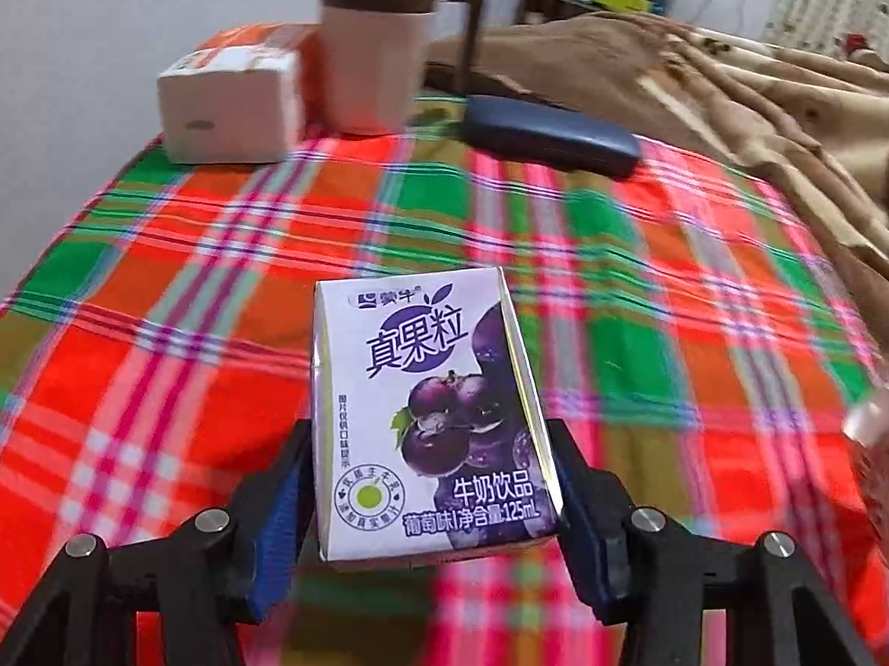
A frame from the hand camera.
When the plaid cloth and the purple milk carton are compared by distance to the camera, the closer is the purple milk carton.
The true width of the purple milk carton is 5.0 cm.
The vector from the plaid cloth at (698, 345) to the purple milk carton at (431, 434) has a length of 18.6 cm.
